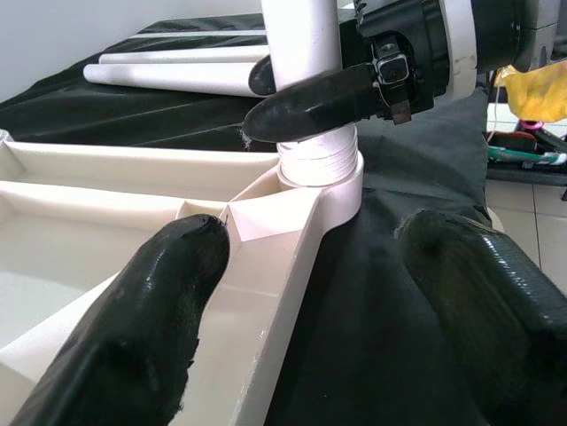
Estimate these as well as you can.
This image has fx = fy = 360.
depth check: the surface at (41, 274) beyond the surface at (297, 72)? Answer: yes
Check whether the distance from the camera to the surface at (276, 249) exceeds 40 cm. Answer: no
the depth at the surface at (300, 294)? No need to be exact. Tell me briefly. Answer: The surface at (300, 294) sits 20 cm from the camera.
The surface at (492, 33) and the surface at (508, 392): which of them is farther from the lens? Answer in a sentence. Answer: In terms of distance to the camera, between the surface at (492, 33) and the surface at (508, 392) the larger belongs to the surface at (492, 33).
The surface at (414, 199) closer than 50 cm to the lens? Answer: yes
